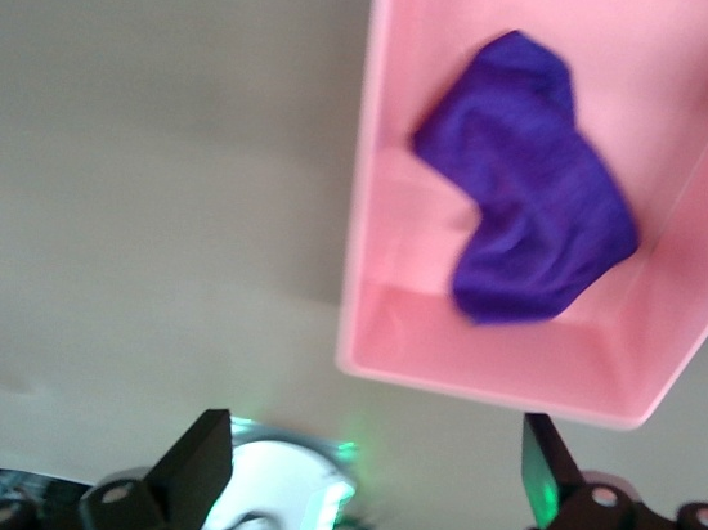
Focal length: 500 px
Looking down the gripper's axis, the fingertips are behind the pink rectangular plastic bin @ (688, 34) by 17 centimeters.
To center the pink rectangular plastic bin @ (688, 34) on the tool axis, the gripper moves 18 centimeters right and 17 centimeters up.
